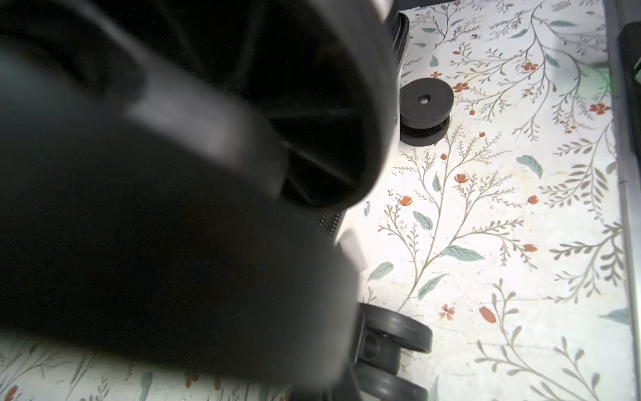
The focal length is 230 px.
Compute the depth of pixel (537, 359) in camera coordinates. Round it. 14 centimetres
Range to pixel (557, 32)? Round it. 30 centimetres
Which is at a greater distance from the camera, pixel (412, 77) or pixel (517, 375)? Pixel (412, 77)
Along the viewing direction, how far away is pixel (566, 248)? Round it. 17 centimetres
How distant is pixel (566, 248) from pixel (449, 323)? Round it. 10 centimetres
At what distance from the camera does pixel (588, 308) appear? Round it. 15 centimetres
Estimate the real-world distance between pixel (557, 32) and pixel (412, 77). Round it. 18 centimetres
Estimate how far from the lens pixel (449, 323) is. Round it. 17 centimetres
